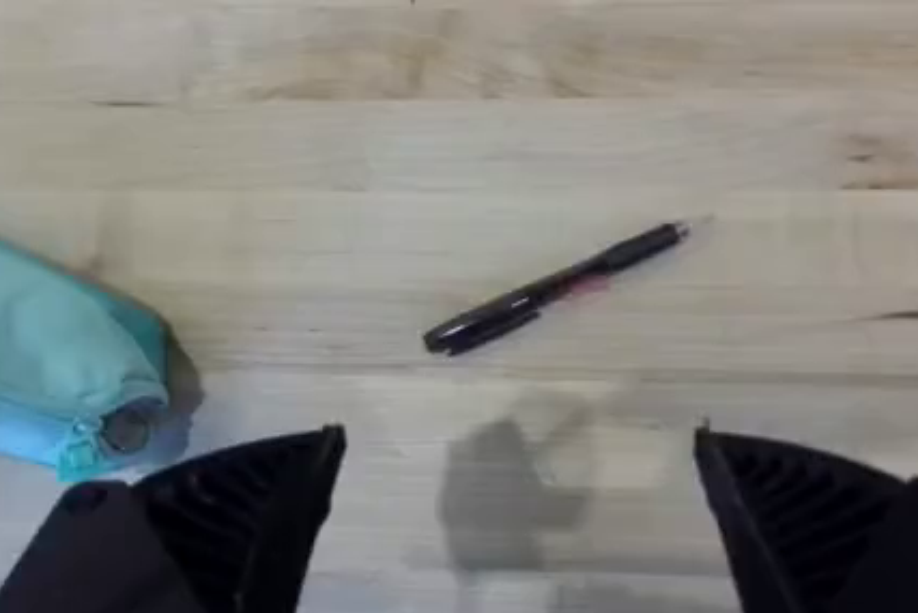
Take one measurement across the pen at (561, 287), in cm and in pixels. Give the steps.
Physical size ≈ 13.3 cm
Opposite edges: (427, 350), (688, 228)
Size in the image = sqrt((688 - 427)^2 + (350 - 228)^2) = 288 px
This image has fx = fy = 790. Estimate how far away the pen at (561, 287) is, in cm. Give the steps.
Distance from the camera = focal length * physical size / size in the image = 790 * 13.3 / 288 = 36.5 cm
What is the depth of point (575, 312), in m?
0.37
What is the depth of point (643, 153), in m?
0.38
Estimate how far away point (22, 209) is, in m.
0.40
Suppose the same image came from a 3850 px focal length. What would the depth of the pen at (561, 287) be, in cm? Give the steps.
Distance from the camera = focal length * physical size / size in the image = 3850 * 13.3 / 288 = 177.8 cm
